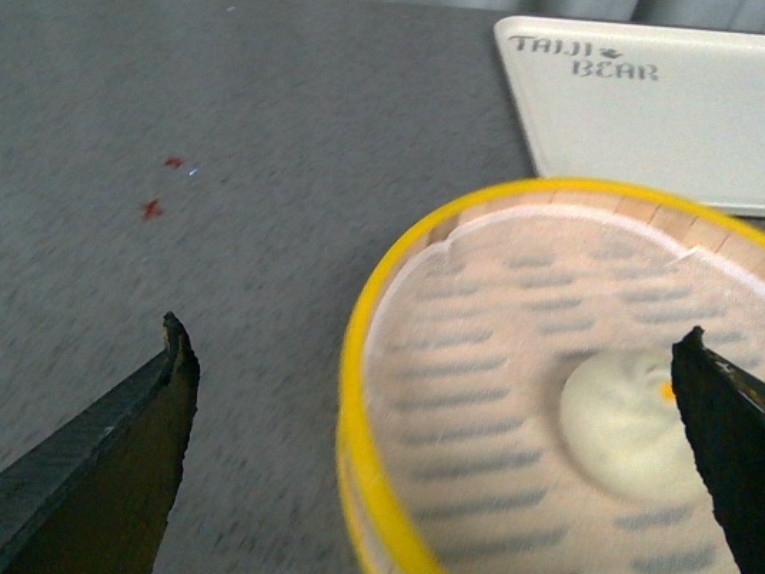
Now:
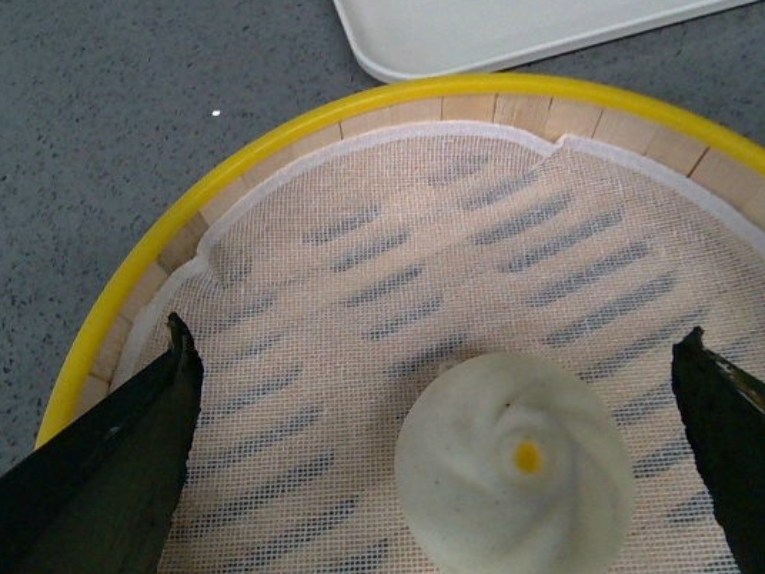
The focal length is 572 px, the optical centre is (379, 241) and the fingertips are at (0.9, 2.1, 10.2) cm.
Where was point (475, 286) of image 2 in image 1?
[617, 323]
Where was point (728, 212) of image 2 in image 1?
out of view
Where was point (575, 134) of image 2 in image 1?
[704, 248]
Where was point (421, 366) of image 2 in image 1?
[575, 357]
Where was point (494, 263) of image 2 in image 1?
[631, 314]
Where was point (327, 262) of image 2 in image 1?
[516, 280]
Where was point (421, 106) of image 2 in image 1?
[606, 199]
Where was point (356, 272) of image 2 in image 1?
[535, 291]
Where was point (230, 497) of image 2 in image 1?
[436, 396]
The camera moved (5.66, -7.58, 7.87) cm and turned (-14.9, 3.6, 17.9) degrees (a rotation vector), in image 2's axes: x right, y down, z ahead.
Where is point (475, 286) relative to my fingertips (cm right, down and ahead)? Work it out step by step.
Same point in image 1: (617, 323)
Lens distortion: small
With the camera's turn undone = (617, 323) rotated by (14.9, -3.6, -17.9) degrees = (569, 105)
Parallax in y = 105 - 286 = -181 px
Pixels from centre = 105 - 241 = -136 px
Depth = (focal length * move down - pixels from centre * move ahead) / parallax = (572 * (-7.58) - (-136) * 7.87) / (-181) = (-4335.76 - (-1070.32)) / (-181) = -3265.44 / (-181) = 18.0 cm
Right of the camera = (x - centre x) * depth / focal length = (475 - 379) * 18.0 / 572 = 3.0 cm
Down from the camera = (y - centre y) * depth / focal length = (286 - 241) * 18.0 / 572 = 1.4 cm
Offset = (right, down, depth) - fingertips = (3.0, 1.4, 18.0) - (0.9, 2.1, 10.2) = (2.1, -0.7, 7.8) cm
Between the fingers? no
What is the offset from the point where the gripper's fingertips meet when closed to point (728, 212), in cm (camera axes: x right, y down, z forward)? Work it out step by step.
Same point in image 1: out of view, so can't triangulate
Depth by eye ~ 17.0 cm
Right of the camera = (x - centre x) * depth / focal length = (728 - 379) * 17.0 / 572 = 10.4 cm
Down from the camera = (y - centre y) * depth / focal length = (212 - 241) * 17.0 / 572 = -0.9 cm
Offset = (right, down, depth) - fingertips = (10.4, -0.9, 17.0) - (0.9, 2.1, 10.2) = (9.5, -3.0, 6.8) cm
Between the fingers? no
